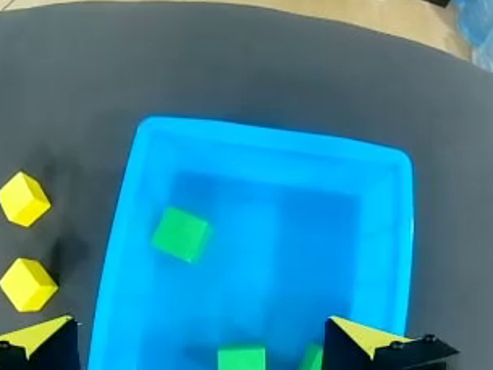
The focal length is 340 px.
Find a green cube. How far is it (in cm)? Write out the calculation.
Location: (181, 231)
Edge pixels: (158, 224), (203, 245)
Size in pixels = √((203 − 158)² + (245 − 224)²) = 50 px
True size ≈ 3.3 cm
Distance from the camera = focal length × true size ÷ size in pixels = 340 × 3.3 ÷ 50 = 22.4 cm
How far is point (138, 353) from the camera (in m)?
0.230
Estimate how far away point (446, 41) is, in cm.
106.8
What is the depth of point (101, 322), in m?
0.175
